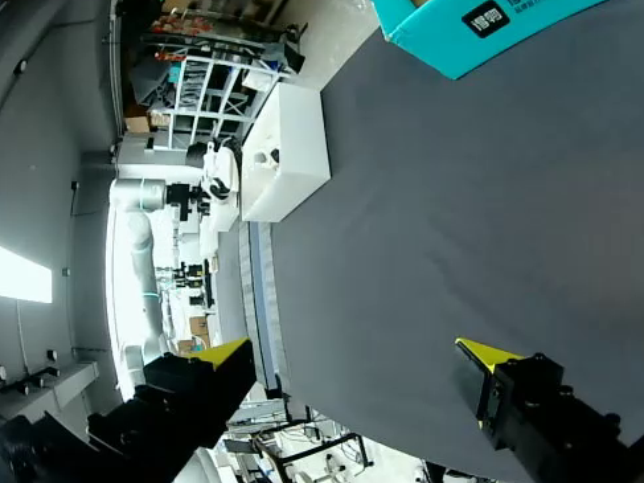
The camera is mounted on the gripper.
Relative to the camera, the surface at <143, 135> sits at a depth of 4.280m.
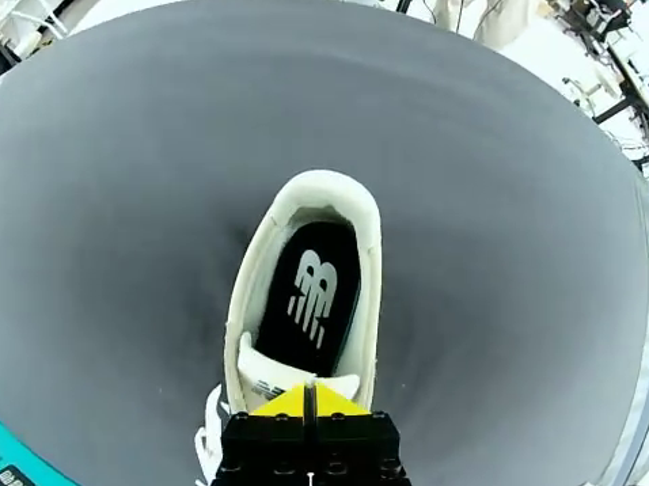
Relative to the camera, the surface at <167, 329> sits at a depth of 0.206m.
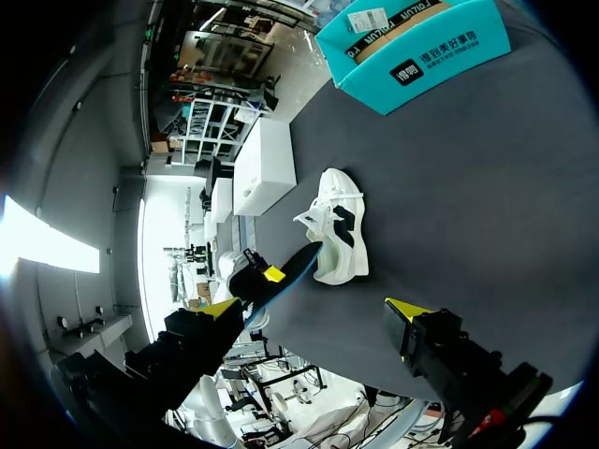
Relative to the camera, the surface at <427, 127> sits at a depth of 0.311m.
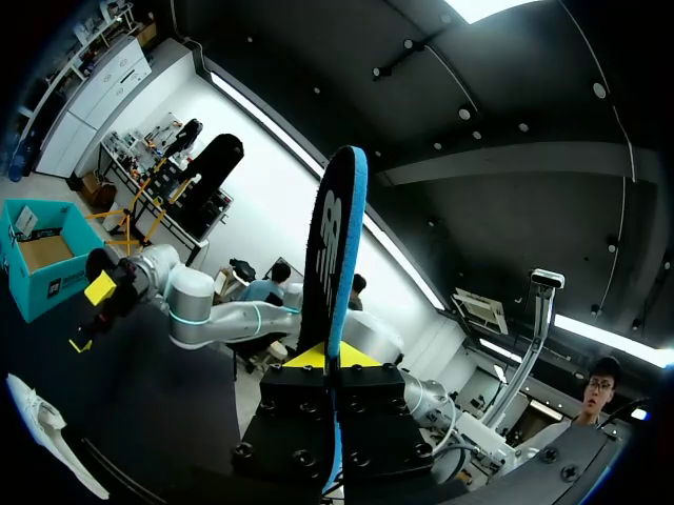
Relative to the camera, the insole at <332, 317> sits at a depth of 0.099m.
